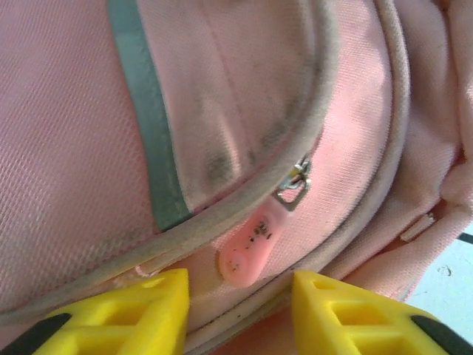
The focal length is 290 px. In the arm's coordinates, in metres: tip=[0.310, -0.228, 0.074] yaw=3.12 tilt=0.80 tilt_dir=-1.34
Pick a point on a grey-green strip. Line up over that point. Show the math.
Grey-green strip: pixel (168, 203)
Going straight down, the gripper lands at: (239, 285)
Gap right in the picture ≈ -0.014 m
Gap up in the picture ≈ 0.023 m
Picture right, in the arm's axes = (cos(yaw), sin(yaw)) = (cos(3.12), sin(3.12)) = (-1.000, 0.022)
Picture up, in the arm's axes = (-sin(yaw), cos(yaw)) = (-0.022, -1.000)
Move = gap right * picture right + gap up * picture up = -0.014 * (-1.000, 0.022) + 0.023 * (-0.022, -1.000) = (0.013, -0.023) m
Target = tip + move = (0.310, -0.228) + (0.013, -0.023) = (0.323, -0.251) m
Distance to move = sqrt(0.013^2 + (-0.023)^2) = 0.026 m
Lined up before the move (within 0.02 m)? 0.026 >= 0.02, so no
